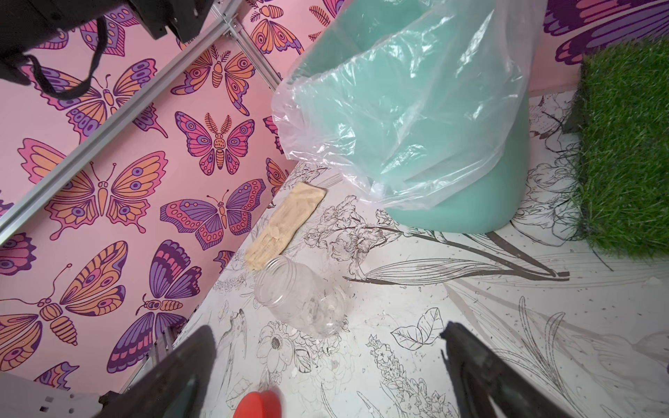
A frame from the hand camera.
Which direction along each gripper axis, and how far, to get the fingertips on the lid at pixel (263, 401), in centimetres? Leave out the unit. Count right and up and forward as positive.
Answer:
(-9.2, -28.4, 11.4)
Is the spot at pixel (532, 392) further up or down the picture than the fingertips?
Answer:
down
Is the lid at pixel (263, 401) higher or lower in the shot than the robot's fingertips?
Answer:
lower
